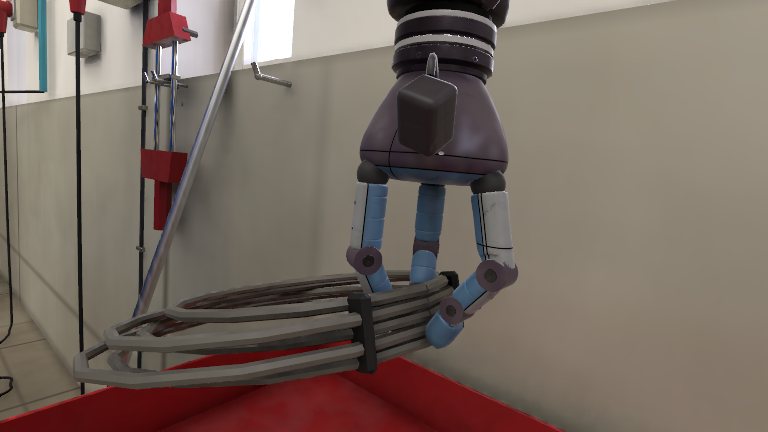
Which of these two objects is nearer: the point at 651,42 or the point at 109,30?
the point at 651,42

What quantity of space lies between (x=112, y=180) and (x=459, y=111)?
1432mm

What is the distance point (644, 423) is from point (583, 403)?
0.175 ft

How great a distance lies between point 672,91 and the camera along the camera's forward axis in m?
0.356

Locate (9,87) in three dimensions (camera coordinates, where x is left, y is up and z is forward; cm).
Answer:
(231.7, 79.5, 245.4)

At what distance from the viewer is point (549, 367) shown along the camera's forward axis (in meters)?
0.433

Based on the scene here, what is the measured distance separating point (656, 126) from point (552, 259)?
15.9 centimetres

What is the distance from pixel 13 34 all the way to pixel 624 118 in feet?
11.141

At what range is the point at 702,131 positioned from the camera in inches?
13.53

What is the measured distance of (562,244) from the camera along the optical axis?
1.378ft

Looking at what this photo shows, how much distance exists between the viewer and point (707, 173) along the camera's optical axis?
34.3cm

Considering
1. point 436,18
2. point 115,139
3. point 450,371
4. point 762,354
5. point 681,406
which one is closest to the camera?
point 436,18

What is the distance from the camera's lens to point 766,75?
31.7cm

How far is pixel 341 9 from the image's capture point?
621mm

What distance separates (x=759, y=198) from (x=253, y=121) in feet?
2.425

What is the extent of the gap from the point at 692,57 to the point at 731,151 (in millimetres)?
88

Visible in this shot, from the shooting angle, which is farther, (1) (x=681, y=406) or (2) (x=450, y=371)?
(2) (x=450, y=371)

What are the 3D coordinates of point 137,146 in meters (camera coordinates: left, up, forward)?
(0.715, 0.202, 1.151)

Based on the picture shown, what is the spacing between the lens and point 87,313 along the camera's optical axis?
152.8cm

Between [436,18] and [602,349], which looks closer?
[436,18]

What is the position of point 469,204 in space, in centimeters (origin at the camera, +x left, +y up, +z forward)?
(-10.5, 1.4, 48.7)

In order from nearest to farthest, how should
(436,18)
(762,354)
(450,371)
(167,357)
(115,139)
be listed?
(436,18) < (762,354) < (450,371) < (167,357) < (115,139)

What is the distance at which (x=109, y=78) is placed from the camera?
1.297 meters
